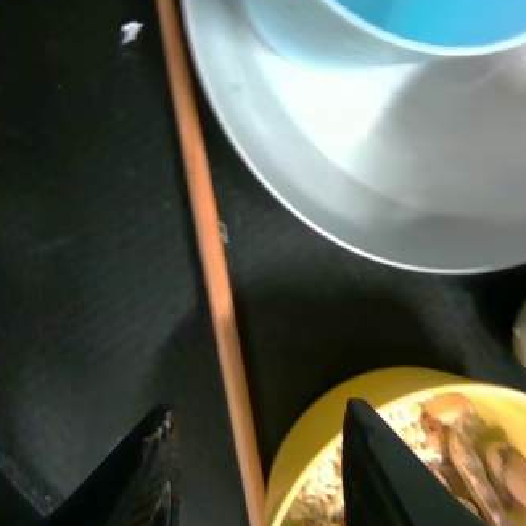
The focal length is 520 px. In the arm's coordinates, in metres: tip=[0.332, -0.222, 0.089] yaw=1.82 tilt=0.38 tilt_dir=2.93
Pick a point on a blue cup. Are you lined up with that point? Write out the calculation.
Blue cup: at (380, 8)
Going straight down, the gripper lands at: (216, 310)
Gap right in the picture ≈ 0.054 m
Gap up in the picture ≈ 0.104 m
Picture right, in the arm's axes = (cos(yaw), sin(yaw)) = (cos(1.82), sin(1.82)) = (-0.247, 0.969)
Picture up, in the arm's axes = (-sin(yaw), cos(yaw)) = (-0.969, -0.247)
Move = gap right × picture right + gap up × picture up = 0.054 × (-0.247, 0.969) + 0.104 × (-0.969, -0.247) = (-0.114, 0.027) m
New position = tip + move = (0.332, -0.222) + (-0.114, 0.027) = (0.218, -0.195) m
Distance to move = √((-0.114)² + 0.027²) = 0.117 m
Lined up (within 0.02 m)? 0.117 ≥ 0.02, so no
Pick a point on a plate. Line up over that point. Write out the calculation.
Plate: at (436, 160)
Going straight down, the gripper lands at: (216, 310)
Gap right in the picture ≈ 0.080 m
Gap up in the picture ≈ 0.054 m
Picture right, in the arm's axes = (cos(yaw), sin(yaw)) = (cos(1.82), sin(1.82)) = (-0.247, 0.969)
Picture up, in the arm's axes = (-sin(yaw), cos(yaw)) = (-0.969, -0.247)
Move = gap right × picture right + gap up × picture up = 0.080 × (-0.247, 0.969) + 0.054 × (-0.969, -0.247) = (-0.072, 0.064) m
New position = tip + move = (0.332, -0.222) + (-0.072, 0.064) = (0.260, -0.158) m
Distance to move = √((-0.072)² + 0.064²) = 0.096 m
Lined up to begin with (within 0.02 m)? 0.096 ≥ 0.02, so no
